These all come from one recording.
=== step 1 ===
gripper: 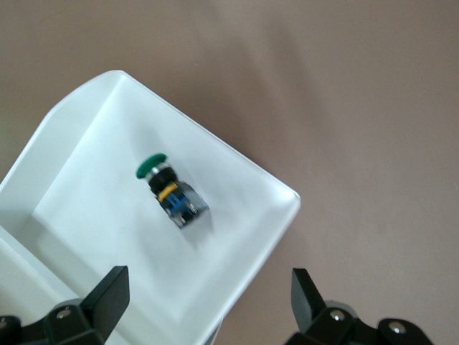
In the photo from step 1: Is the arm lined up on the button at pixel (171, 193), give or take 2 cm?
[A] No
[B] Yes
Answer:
[A] No
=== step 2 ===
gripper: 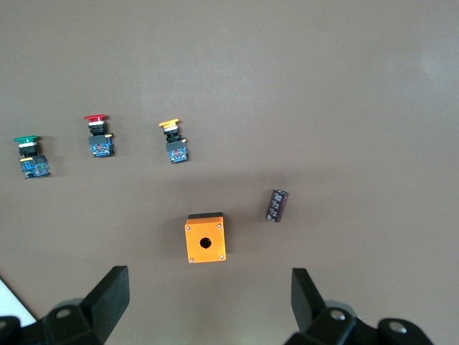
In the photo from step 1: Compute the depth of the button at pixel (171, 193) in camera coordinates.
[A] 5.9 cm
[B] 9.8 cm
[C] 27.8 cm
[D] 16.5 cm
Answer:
[C] 27.8 cm
